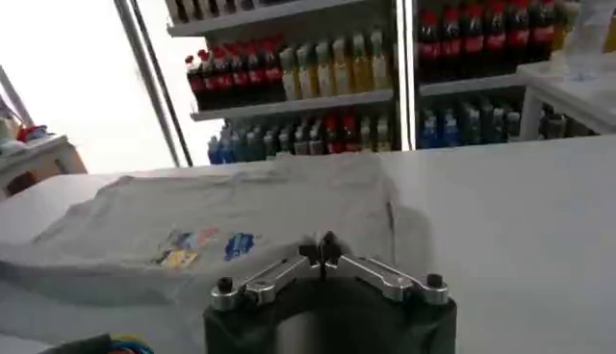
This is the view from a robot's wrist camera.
Distance from camera: which is greater, the surface at [347, 110] or the shirt at [242, 216]?
=> The surface at [347, 110]
Is the surface at [295, 206] set back farther from the camera than the surface at [50, 323]?
=> Yes
Estimate depth: the surface at [415, 202]. (Unit: inches) Roughly is fine.
=> 16 inches
